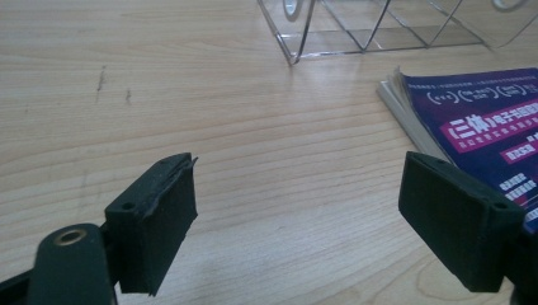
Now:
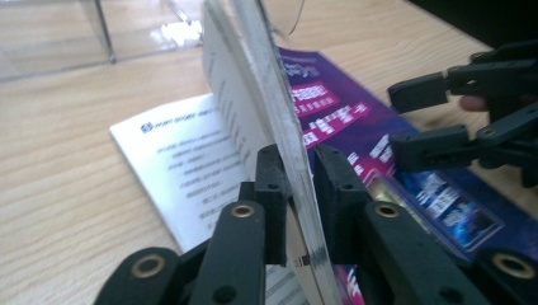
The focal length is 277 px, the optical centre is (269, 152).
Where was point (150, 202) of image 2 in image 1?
hidden
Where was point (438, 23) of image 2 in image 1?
out of view
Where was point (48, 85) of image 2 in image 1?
[326, 64]
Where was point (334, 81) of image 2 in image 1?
out of view
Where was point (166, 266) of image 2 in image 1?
on the gripper
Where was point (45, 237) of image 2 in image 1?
[360, 166]
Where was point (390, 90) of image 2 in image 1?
out of view
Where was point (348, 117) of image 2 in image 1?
out of view
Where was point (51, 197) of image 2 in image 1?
[355, 141]
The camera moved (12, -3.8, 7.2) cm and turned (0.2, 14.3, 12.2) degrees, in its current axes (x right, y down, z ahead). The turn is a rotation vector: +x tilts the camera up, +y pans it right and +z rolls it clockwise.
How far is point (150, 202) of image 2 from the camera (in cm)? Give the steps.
Same point in image 1: hidden, so can't triangulate
Estimated depth: about 14.8 cm
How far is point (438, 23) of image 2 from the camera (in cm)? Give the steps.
Same point in image 1: out of view, so can't triangulate
Estimated depth: about 38.3 cm
